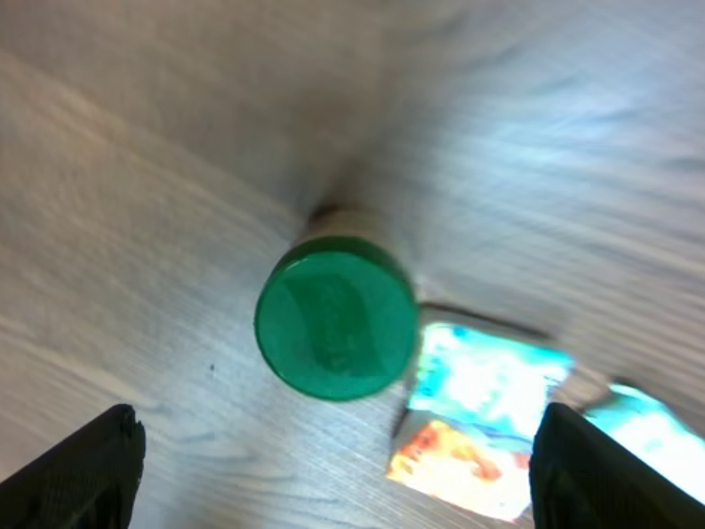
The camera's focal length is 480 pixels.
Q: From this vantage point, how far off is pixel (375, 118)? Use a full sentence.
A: Measured from the camera, pixel (375, 118) is 24.4 cm away.
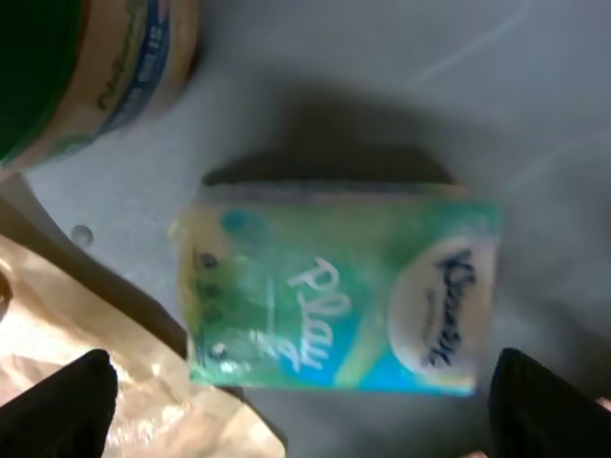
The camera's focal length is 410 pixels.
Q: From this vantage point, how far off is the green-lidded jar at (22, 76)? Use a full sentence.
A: Measured from the camera, the green-lidded jar at (22, 76) is 4.3 cm away.
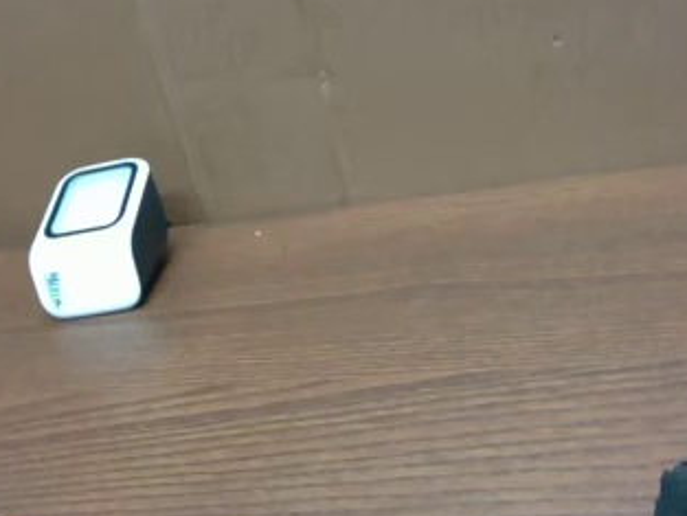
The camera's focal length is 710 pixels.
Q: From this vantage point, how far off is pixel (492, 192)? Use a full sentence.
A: Measured from the camera, pixel (492, 192) is 61.5 cm away.
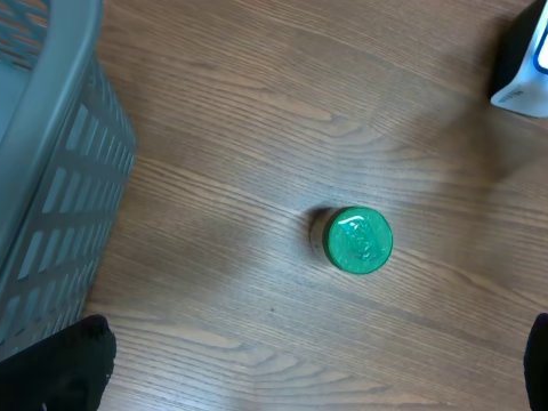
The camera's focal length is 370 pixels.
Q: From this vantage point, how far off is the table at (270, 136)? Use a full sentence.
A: Measured from the camera, the table at (270, 136) is 43.1 cm away.
